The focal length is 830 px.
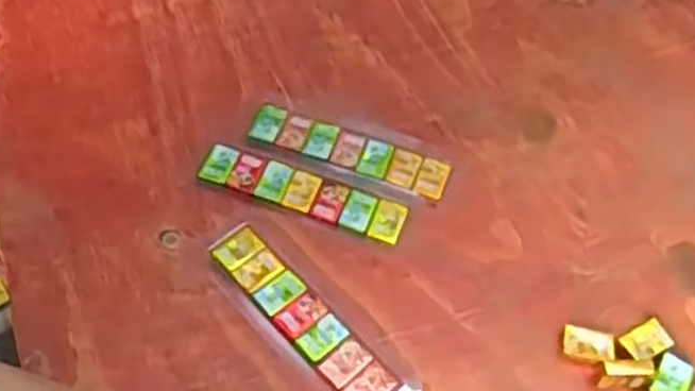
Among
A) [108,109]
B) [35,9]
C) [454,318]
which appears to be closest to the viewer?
[454,318]

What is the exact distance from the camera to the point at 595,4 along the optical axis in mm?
595

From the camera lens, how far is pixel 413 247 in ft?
1.53

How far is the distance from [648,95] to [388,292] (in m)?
0.22

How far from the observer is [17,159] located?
1.595 feet

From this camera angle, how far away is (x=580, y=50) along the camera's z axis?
1.861 ft

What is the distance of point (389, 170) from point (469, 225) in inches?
2.19

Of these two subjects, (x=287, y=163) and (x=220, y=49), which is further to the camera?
(x=220, y=49)

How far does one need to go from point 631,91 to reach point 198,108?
275mm

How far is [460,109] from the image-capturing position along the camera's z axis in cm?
53.1

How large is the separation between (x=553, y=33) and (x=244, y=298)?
0.938ft

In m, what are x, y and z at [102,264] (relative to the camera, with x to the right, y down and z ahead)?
(-0.134, 0.037, 0.447)

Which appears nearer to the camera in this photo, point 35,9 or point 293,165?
point 293,165

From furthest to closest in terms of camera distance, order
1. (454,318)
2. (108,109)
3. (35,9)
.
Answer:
(35,9), (108,109), (454,318)

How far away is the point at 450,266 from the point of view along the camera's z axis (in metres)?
0.46

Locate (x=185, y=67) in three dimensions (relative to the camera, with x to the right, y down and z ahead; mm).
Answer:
(-105, -83, 533)

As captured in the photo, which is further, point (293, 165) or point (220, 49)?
point (220, 49)

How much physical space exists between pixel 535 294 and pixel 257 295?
15.0 centimetres

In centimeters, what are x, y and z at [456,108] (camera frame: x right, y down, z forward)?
(6.8, -5.5, 53.2)

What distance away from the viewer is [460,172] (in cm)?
49.6

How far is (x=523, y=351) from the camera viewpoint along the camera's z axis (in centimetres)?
43.7

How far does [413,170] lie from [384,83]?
77mm

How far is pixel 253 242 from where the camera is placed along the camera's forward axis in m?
0.45
